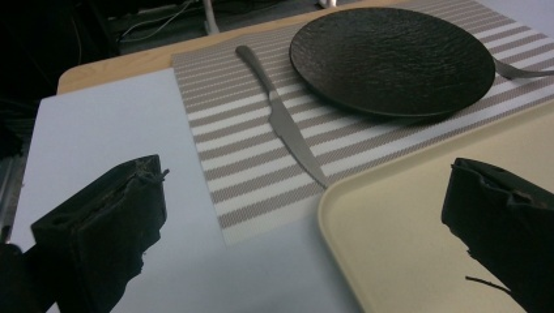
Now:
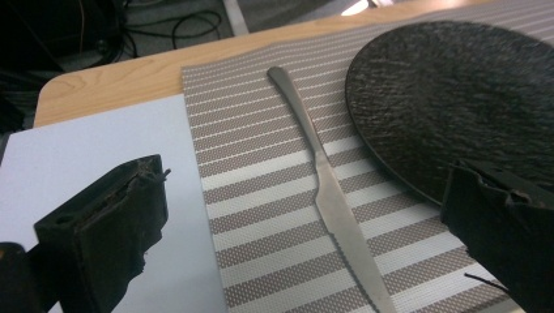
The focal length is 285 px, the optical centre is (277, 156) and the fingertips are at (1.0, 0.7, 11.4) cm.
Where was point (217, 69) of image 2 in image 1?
[198, 53]
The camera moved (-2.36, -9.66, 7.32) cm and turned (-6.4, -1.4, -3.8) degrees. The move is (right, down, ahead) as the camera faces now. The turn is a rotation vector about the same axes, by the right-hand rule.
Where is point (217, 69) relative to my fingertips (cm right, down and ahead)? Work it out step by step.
Match in image 1: (198, 53)
Lens distortion: small
Corrected for the turn = (198, 53) rotated by (6.4, 1.4, 3.8) degrees = (210, 11)
Disparity in y = 11 - 69 = -58 px
Pixels from centre = 11 - 156 = -145 px
Depth = (focal length · move down - pixels from centre · move ahead) / disparity = (285 · (-9.66) - (-145) · 7.32) / (-58) = (-2753.1 - (-1061.4)) / (-58) = -1691.7 / (-58) = 29.2 cm
Right of the camera = (x - centre x) · depth / focal length = (217 - 277) · 29.2 / 285 = -6.1 cm
Down from the camera = (y - centre y) · depth / focal length = (69 - 156) · 29.2 / 285 = -8.9 cm
From the fingertips = (right, down, depth) - fingertips = (-6.1, -8.9, 29.2) - (1.0, 0.7, 11.4) = (-7.1, -9.6, 17.8) cm
Between the fingers? no
